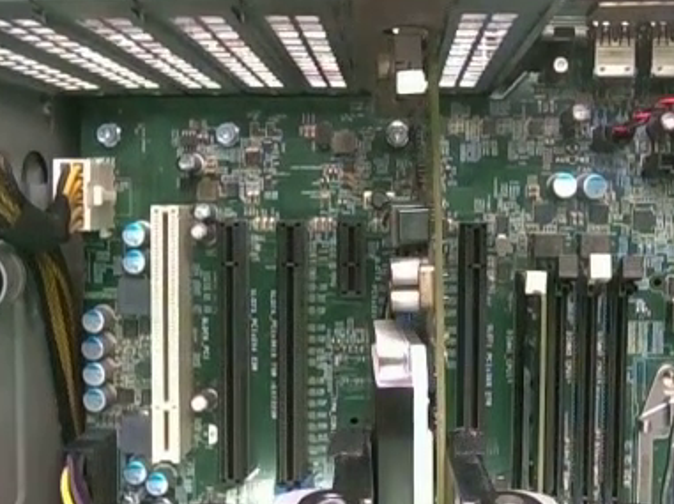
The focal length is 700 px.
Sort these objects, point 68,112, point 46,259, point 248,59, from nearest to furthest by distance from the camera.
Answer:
1. point 248,59
2. point 46,259
3. point 68,112

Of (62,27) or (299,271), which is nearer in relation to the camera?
(62,27)

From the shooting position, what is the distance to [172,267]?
0.771ft

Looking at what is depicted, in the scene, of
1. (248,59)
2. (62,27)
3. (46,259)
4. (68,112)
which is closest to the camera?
(62,27)

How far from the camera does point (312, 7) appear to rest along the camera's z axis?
139mm

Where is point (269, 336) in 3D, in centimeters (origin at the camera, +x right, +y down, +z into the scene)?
(-2.3, 2.9, 24.4)

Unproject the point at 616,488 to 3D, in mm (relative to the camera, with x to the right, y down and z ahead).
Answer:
(96, 81, 235)

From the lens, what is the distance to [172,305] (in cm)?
23.6

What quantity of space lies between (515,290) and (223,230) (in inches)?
4.00

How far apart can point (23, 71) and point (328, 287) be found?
0.377 ft

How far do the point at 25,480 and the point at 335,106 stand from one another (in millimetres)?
158

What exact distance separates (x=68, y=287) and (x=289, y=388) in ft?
0.269

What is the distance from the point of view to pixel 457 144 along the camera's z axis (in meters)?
0.236

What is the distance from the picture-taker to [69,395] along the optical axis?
245 millimetres

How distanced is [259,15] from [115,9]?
29 mm

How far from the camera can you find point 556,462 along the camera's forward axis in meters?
0.236

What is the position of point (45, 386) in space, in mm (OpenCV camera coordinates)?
(-98, 45, 240)

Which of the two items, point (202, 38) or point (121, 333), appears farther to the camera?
point (121, 333)

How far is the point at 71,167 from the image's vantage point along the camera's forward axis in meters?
0.222

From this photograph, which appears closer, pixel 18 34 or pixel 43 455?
pixel 18 34

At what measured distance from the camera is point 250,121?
24.2cm

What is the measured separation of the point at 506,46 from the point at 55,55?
0.379 ft

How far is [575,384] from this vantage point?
0.768 feet
